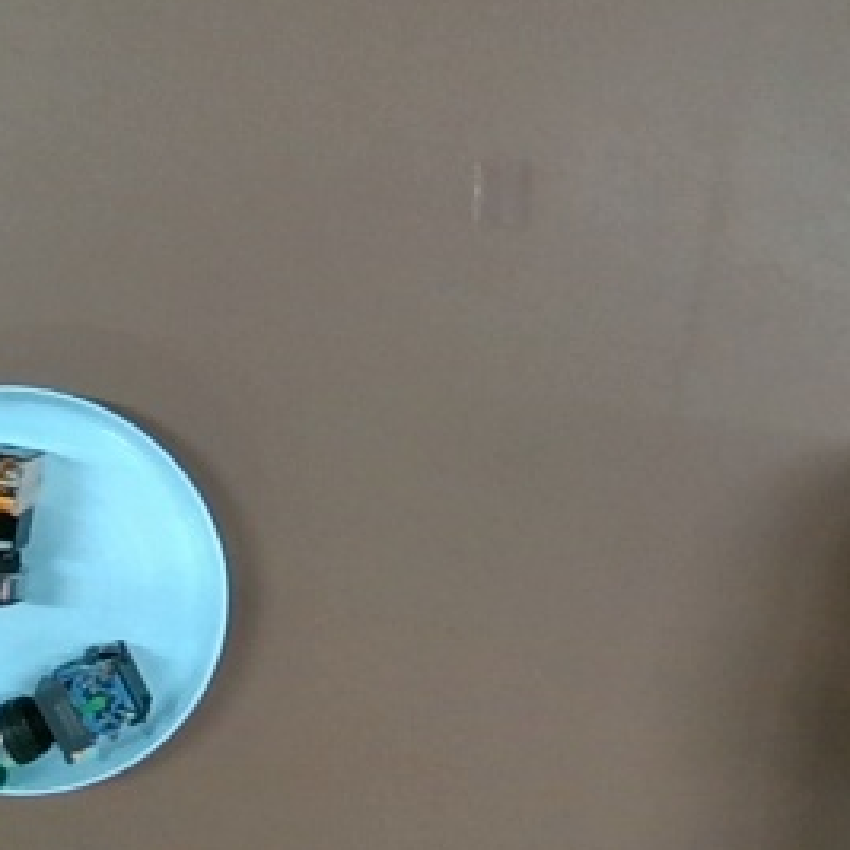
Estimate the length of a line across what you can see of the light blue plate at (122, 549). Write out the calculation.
Physical span ≈ 18.0 cm
Edges: (14, 389), (14, 794)
Apparent span = 794 - 389 = 405 px
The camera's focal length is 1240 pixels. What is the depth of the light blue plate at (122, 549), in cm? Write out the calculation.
Depth = focal length × physical span / apparent span = 1240 × 18.0 / 405 = 55.1 cm
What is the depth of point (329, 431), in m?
0.55
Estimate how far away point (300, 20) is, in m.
0.53
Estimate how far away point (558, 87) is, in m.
0.54
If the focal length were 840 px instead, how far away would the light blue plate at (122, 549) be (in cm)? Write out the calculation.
Depth = focal length × physical span / apparent span = 840 × 18.0 / 405 = 37.3 cm
